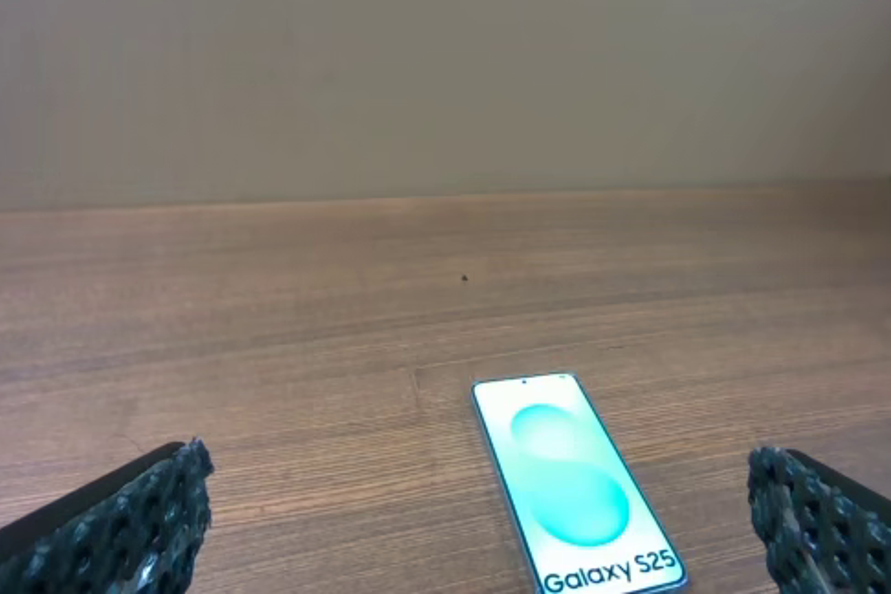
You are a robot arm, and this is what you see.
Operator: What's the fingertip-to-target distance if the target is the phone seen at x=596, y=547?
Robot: 8 inches
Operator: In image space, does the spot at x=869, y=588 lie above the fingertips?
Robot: no
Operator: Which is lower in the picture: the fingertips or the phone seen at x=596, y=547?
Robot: the phone seen at x=596, y=547
